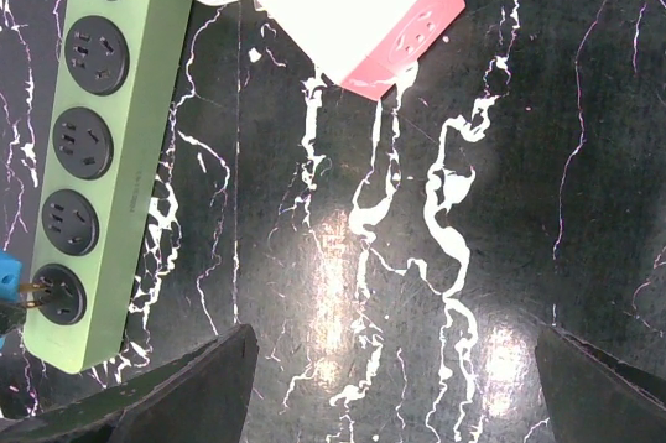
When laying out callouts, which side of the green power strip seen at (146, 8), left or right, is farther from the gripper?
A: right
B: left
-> B
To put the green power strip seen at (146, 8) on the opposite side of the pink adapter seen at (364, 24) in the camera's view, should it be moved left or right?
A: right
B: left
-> A
